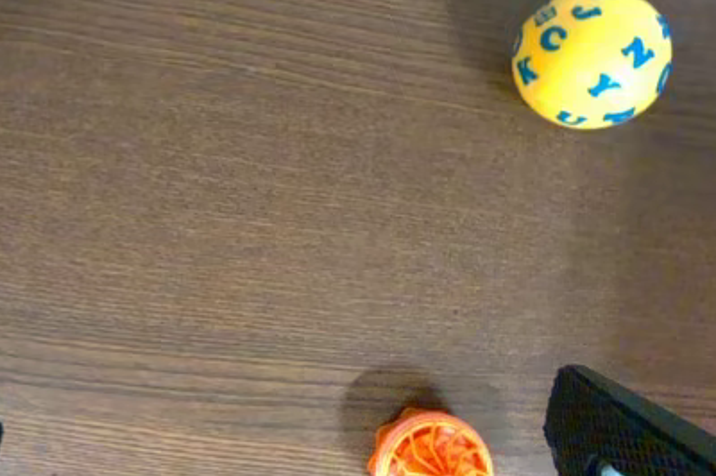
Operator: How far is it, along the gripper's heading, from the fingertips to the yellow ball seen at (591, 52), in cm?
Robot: Roughly 17.7 centimetres ahead of the tips.
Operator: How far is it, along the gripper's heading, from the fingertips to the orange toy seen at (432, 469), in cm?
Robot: Roughly 10.0 centimetres ahead of the tips.
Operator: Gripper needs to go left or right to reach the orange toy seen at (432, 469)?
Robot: From what I can see, right.
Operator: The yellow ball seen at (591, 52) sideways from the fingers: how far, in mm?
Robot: Roughly 134 millimetres right.
